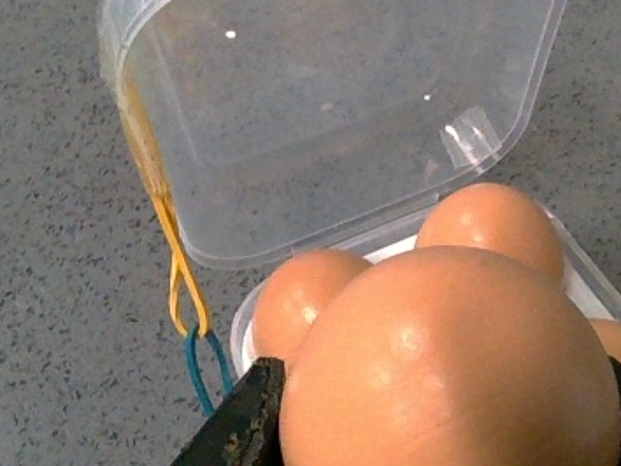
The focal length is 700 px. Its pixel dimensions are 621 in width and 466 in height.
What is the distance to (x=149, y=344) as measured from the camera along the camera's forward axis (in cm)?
22.9

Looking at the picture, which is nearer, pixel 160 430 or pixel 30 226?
pixel 160 430

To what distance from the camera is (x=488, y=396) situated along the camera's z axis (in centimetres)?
7.1

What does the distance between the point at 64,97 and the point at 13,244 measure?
80 millimetres

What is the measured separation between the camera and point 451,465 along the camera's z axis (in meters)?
0.07

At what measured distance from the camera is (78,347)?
0.23 m

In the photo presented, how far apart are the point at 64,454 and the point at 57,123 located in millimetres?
144

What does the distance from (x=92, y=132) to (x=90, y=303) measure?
8.4 cm

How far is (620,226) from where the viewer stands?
0.778 ft

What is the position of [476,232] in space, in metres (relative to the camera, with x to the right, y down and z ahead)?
(0.041, 0.000, 0.168)

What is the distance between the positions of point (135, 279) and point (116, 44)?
0.14m

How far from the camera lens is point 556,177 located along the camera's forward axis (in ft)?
0.83

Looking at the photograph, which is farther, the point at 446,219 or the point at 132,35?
the point at 446,219

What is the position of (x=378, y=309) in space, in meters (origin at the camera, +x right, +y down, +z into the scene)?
(0.008, 0.009, 0.079)

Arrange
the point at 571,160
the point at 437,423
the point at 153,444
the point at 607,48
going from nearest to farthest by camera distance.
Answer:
the point at 437,423 < the point at 153,444 < the point at 571,160 < the point at 607,48

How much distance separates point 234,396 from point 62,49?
0.28m

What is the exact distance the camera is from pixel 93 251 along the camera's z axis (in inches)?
9.97

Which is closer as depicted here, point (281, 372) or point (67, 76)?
point (281, 372)

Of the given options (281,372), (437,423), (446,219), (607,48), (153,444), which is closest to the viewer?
(437,423)

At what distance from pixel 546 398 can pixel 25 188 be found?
0.806 feet

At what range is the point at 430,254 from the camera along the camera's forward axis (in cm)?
8.5

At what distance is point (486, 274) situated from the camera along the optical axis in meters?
0.08

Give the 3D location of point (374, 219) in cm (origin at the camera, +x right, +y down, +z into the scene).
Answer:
(1.9, -0.4, 20.6)
